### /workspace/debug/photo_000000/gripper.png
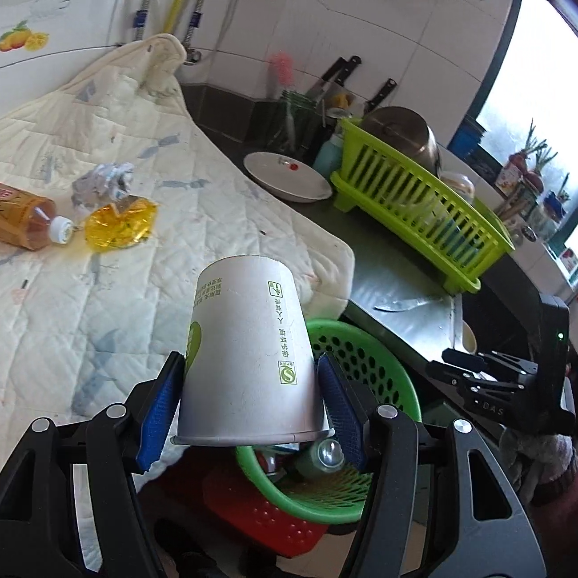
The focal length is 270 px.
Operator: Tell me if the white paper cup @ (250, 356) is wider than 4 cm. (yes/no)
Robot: yes
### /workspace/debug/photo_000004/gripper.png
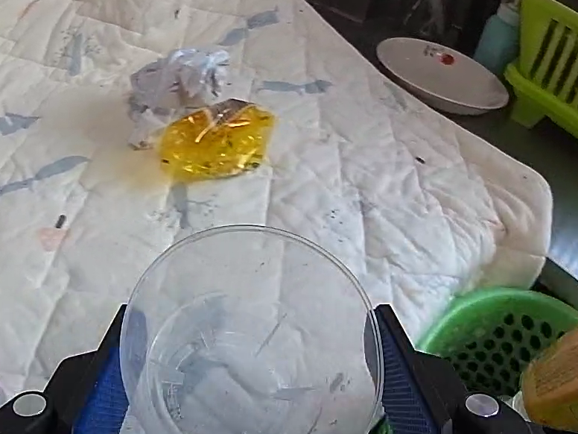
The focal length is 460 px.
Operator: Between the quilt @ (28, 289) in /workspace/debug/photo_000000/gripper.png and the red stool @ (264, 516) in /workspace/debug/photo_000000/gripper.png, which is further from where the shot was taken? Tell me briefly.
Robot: Farther: the red stool
